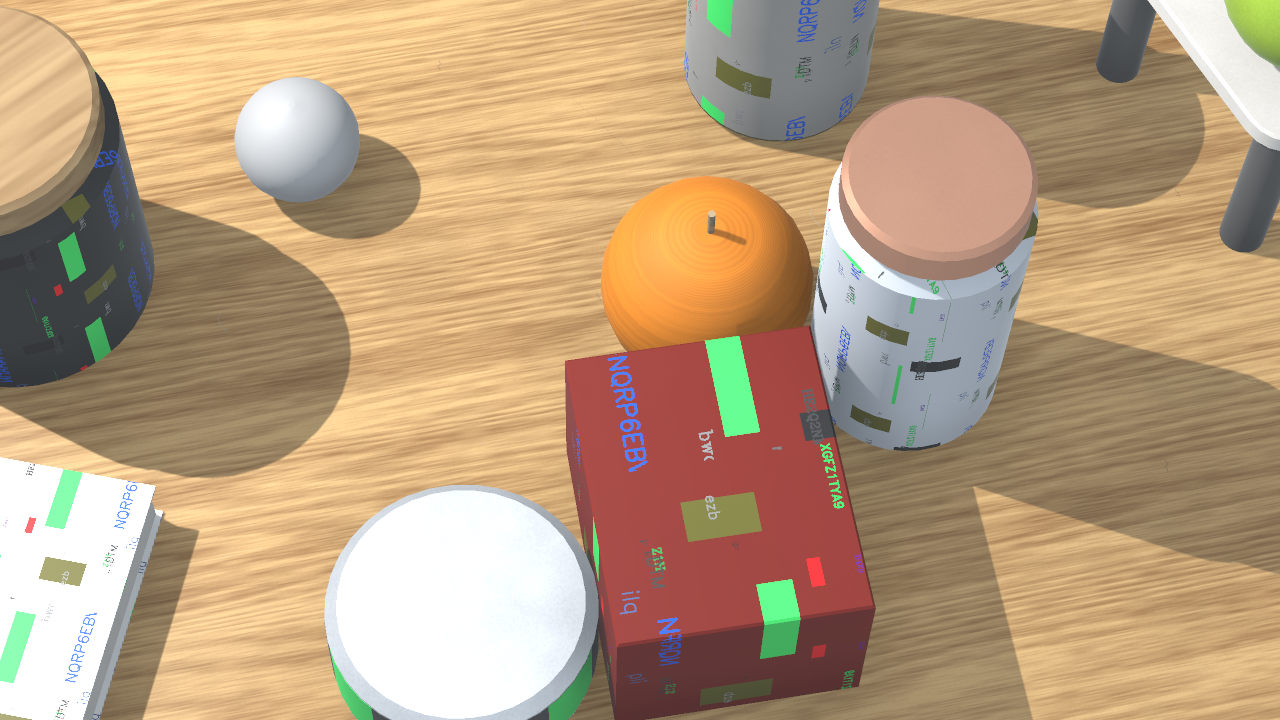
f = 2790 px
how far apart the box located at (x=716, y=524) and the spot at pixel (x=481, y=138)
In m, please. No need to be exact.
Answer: 0.21
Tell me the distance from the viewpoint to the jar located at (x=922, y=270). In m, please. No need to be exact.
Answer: 0.83
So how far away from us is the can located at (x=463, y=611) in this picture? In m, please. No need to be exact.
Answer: 0.86
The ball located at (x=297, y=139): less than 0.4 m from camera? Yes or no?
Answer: no
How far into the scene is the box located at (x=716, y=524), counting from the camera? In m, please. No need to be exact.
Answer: 0.84
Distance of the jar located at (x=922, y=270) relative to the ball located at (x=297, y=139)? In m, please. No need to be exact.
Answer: 0.23
